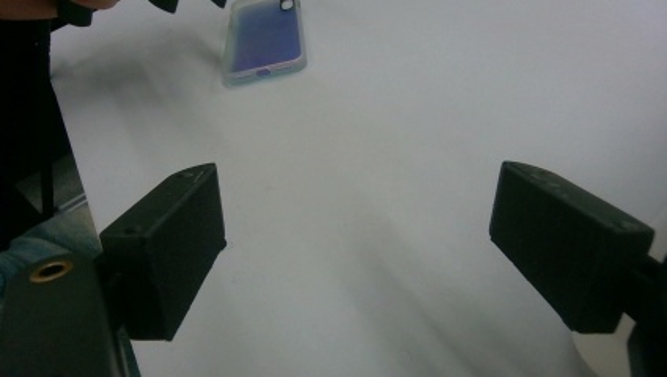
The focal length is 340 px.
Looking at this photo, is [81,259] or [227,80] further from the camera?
[227,80]

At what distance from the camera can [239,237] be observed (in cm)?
19.7

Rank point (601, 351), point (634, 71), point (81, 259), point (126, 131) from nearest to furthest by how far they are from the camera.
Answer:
point (81, 259) → point (601, 351) → point (634, 71) → point (126, 131)

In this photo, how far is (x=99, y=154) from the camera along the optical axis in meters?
0.271

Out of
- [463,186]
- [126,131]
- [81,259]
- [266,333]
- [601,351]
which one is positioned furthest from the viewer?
[126,131]

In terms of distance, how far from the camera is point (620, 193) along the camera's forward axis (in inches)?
6.61

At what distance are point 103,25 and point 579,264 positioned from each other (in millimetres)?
542

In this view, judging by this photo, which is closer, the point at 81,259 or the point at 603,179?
the point at 81,259

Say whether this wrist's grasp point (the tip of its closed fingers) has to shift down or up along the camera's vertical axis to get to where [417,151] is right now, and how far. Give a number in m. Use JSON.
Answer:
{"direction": "up", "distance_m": 0.029}

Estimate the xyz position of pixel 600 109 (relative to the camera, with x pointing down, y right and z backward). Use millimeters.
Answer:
(-47, 159, -202)

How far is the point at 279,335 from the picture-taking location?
0.521 feet

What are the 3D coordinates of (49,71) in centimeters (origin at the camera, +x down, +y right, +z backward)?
(-13.0, -31.6, -37.8)

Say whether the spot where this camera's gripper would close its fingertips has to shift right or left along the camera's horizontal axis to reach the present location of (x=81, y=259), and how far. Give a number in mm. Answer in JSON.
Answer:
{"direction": "left", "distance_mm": 58}

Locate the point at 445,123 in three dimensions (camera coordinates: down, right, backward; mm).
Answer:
(-42, 73, -219)

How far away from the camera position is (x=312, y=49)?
30.3 cm

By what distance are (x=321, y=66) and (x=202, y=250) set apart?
0.233 meters

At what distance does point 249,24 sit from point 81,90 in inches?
7.14

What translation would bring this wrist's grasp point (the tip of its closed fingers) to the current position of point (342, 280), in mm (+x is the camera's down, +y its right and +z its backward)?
(39, -4, -57)

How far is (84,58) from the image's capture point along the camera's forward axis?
38.2cm

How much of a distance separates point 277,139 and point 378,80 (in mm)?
88

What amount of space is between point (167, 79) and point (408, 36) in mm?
223

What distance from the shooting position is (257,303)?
17.0 centimetres

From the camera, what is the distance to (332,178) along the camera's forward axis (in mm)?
210

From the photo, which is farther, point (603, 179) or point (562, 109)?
point (562, 109)

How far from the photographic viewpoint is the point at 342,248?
0.180 metres

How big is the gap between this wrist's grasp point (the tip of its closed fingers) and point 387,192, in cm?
8.6

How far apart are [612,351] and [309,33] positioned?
12.18 inches
